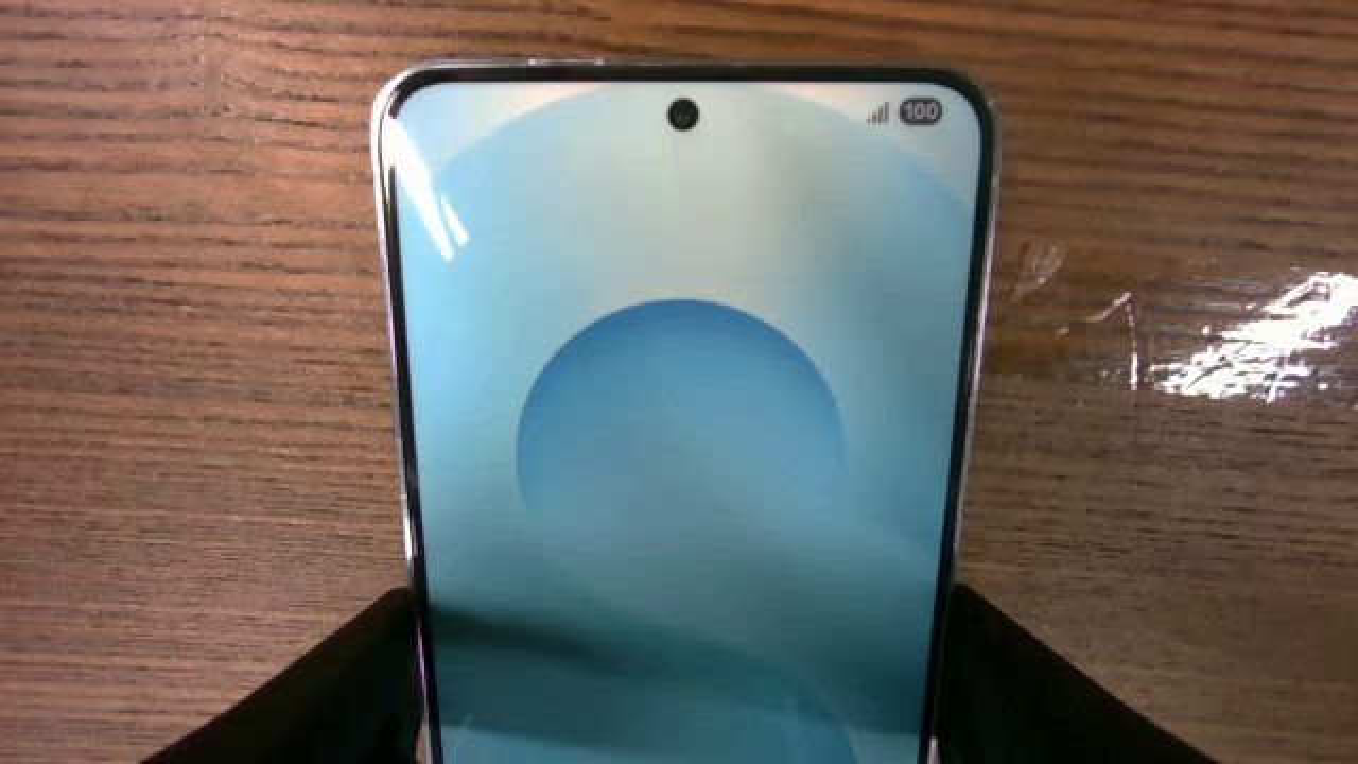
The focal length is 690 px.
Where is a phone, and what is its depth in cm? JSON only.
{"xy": [686, 234], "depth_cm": 7.3}
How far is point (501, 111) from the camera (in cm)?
6.9
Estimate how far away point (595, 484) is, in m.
0.081
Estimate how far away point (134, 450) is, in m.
0.095
